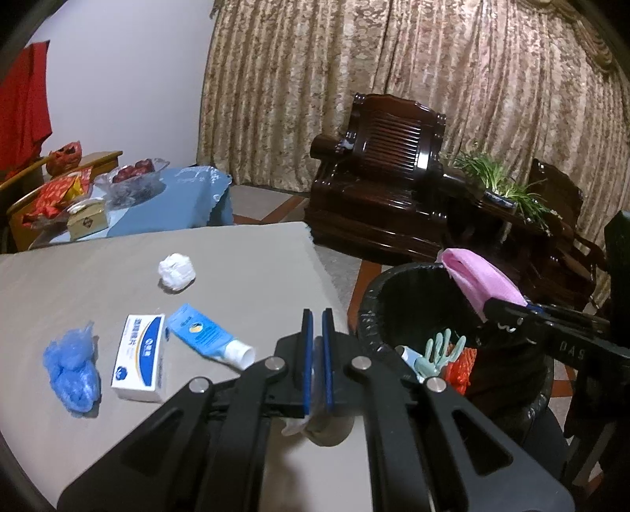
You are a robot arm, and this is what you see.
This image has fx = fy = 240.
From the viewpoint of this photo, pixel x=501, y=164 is 1.44m away.
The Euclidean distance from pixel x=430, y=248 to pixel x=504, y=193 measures 0.72m.
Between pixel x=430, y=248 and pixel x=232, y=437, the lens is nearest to pixel x=232, y=437.
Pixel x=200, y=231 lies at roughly 0.45m from the camera.
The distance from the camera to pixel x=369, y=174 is 1.65m.
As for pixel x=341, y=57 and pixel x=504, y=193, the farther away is pixel x=341, y=57.
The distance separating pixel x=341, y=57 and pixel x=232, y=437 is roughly 2.18m.
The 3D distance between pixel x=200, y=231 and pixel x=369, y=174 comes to 1.45m.
